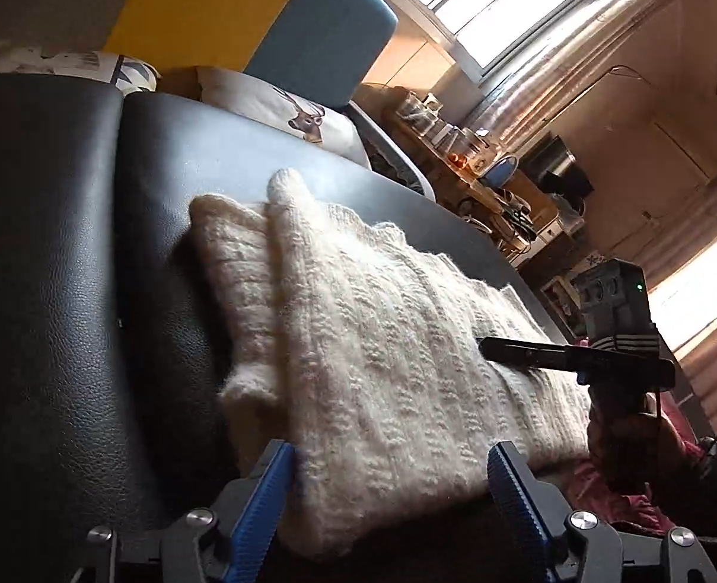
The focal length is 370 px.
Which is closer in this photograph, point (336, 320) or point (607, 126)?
point (336, 320)

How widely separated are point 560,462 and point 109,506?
31.0cm

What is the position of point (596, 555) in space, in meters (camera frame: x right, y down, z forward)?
(0.051, 0.055, 0.050)

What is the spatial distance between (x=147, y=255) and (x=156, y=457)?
121 mm

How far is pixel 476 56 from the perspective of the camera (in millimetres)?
1494

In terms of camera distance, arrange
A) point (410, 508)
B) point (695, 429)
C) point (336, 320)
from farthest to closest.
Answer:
point (695, 429)
point (336, 320)
point (410, 508)

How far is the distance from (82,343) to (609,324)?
0.345 meters

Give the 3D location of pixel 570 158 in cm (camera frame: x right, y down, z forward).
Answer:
(151.6, -105.0, 224.5)

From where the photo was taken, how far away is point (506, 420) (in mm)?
217

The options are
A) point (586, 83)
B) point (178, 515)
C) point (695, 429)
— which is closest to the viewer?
point (178, 515)

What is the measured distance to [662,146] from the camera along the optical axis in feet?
6.993

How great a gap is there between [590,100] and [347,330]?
102.56 inches

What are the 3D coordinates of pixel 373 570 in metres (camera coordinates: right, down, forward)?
(0.005, 0.136, 0.141)

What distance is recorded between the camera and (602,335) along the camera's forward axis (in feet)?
0.818

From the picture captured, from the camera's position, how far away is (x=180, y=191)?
0.252 meters

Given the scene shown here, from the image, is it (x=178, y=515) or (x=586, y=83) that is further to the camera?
(x=586, y=83)

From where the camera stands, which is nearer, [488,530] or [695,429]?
[488,530]

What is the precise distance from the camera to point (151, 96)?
324mm

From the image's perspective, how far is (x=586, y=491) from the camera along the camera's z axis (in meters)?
0.906

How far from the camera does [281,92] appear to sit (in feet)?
2.615

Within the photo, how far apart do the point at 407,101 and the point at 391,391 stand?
59.05 inches

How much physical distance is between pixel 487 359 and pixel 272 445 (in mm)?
191

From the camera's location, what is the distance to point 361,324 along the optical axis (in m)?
0.195
